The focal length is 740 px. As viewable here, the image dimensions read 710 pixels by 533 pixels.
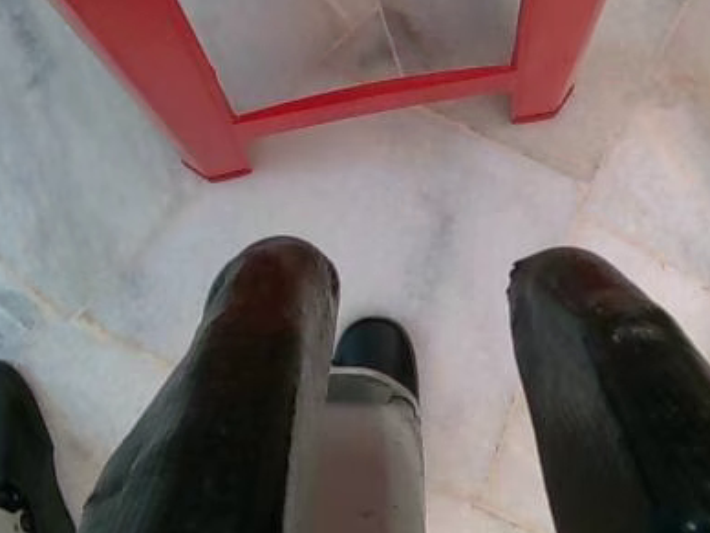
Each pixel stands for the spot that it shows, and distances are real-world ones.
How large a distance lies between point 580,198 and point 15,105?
1.666 ft

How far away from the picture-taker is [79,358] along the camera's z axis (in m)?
0.66

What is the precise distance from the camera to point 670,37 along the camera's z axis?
2.034 feet

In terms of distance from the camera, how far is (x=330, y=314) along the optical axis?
98mm

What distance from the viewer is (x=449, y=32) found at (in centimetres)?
63.2

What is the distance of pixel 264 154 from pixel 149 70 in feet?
0.78

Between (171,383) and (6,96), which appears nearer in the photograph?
(171,383)

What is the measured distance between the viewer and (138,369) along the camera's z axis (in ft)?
2.14

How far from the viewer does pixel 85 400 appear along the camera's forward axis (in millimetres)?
656

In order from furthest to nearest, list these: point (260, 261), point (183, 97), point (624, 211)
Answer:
1. point (624, 211)
2. point (183, 97)
3. point (260, 261)

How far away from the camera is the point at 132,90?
16.97 inches

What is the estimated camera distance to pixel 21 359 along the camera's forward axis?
0.66 m

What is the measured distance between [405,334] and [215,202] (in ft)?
0.67

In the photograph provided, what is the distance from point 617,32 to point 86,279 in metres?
0.52

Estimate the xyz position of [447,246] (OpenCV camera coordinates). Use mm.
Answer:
(80, -19, 635)

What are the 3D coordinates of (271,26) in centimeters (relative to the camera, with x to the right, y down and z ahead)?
(-7.6, -21.6, 64.6)

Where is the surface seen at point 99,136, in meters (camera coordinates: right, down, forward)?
(-0.227, -0.116, 0.652)

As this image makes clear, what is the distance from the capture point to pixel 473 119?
0.63 metres

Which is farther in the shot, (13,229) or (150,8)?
(13,229)

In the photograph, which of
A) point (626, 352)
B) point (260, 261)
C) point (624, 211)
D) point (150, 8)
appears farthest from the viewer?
point (624, 211)

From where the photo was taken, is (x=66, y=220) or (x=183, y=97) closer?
(x=183, y=97)

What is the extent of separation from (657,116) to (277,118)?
337 mm

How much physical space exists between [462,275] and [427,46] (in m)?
0.20
